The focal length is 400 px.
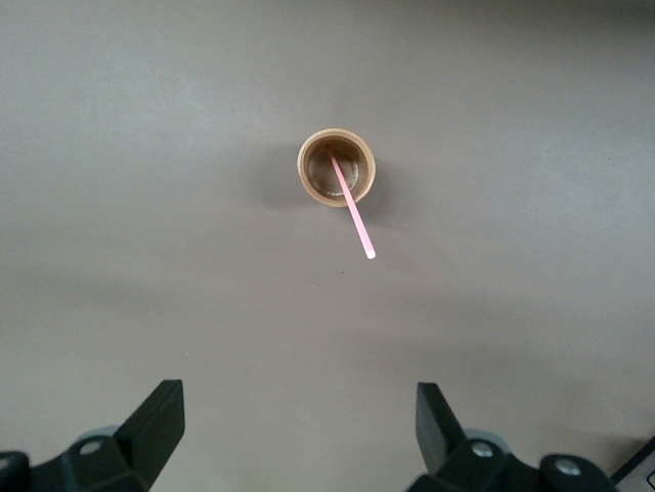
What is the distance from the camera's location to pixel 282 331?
1.888 ft

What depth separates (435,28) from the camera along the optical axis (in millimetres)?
510

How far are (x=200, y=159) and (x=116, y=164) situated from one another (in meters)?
0.117

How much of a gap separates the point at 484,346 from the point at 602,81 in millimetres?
392

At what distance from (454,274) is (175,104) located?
44.8 centimetres

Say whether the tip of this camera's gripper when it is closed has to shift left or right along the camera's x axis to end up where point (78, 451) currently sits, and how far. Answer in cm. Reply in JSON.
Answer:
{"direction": "left", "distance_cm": 5.8}

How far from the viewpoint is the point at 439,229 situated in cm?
55.0

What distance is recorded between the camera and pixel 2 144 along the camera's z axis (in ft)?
1.764

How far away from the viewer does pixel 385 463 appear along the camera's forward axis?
0.607m

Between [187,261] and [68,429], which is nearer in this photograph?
[187,261]

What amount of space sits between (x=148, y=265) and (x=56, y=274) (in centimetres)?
13.6

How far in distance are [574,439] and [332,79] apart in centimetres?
63.8

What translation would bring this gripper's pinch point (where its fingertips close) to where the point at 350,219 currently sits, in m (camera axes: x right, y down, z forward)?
(0.039, -0.098, 0.386)

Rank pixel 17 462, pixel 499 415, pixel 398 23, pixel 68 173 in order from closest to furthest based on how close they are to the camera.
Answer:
pixel 17 462 < pixel 398 23 < pixel 68 173 < pixel 499 415

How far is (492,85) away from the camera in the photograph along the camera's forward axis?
1.706ft

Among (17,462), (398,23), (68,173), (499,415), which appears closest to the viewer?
(17,462)

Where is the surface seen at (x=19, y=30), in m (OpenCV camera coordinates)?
(-0.406, -0.284, 0.516)

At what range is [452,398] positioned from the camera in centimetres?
58.9

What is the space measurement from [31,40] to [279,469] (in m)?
0.699

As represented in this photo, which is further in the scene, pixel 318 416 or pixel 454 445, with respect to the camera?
pixel 318 416

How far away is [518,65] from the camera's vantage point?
20.31 inches

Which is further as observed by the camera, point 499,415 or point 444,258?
point 499,415

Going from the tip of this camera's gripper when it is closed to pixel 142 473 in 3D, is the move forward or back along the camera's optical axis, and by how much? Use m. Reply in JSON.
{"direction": "back", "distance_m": 0.045}

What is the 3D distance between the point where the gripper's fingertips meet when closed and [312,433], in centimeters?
49.0

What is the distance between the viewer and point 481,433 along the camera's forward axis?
22.27 inches

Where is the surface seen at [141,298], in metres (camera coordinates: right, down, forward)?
(-0.272, 0.074, 0.570)

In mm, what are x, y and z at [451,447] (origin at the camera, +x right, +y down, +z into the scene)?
(35, 57, 112)
